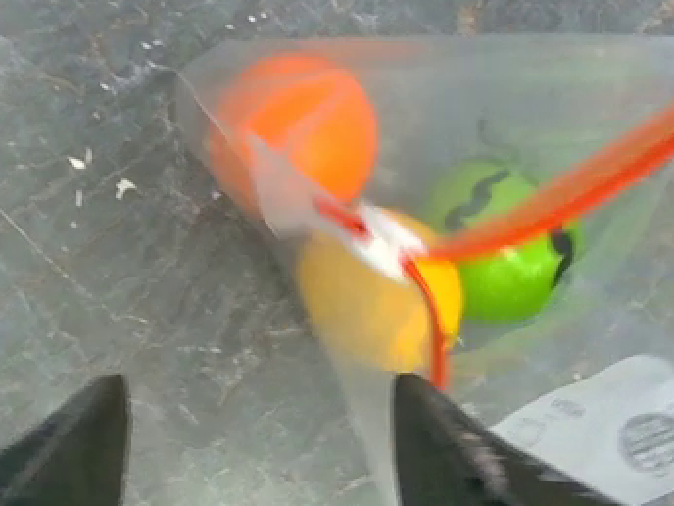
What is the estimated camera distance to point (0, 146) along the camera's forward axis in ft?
1.146

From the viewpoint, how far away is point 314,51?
1.388 ft

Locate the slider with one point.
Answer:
[381,230]

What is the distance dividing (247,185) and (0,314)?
13.2cm

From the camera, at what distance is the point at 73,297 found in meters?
0.350

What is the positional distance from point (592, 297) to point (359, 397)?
163 millimetres

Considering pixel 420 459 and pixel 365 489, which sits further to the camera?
pixel 365 489

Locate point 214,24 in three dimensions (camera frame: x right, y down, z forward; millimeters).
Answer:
(-65, -120, 404)

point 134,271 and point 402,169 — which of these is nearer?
point 134,271

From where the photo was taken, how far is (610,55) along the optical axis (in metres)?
0.506

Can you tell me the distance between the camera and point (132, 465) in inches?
13.62

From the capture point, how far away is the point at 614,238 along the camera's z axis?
1.577ft

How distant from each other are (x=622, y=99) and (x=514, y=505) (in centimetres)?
46.5

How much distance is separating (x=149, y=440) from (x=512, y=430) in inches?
7.91

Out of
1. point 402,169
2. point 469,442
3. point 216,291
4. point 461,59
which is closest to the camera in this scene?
point 469,442

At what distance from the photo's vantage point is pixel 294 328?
39.0 cm

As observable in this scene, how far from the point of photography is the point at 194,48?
15.63 inches

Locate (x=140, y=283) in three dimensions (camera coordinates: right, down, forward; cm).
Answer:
(-9.5, 1.5, 36.3)
